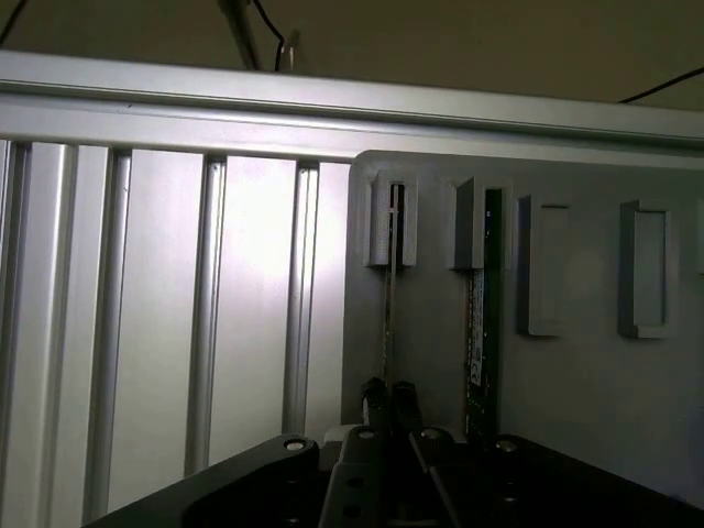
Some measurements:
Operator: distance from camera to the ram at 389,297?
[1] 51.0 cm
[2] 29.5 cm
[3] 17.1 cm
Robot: [3]
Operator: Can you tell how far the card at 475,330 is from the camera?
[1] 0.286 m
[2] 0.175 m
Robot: [2]
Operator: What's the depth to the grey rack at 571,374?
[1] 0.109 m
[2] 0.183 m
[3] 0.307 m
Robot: [2]
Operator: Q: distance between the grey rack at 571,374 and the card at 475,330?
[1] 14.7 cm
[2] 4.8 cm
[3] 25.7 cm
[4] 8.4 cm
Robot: [2]
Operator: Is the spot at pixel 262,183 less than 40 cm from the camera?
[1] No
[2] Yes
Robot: [2]
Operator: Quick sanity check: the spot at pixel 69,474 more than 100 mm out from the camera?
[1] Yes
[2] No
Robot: [1]
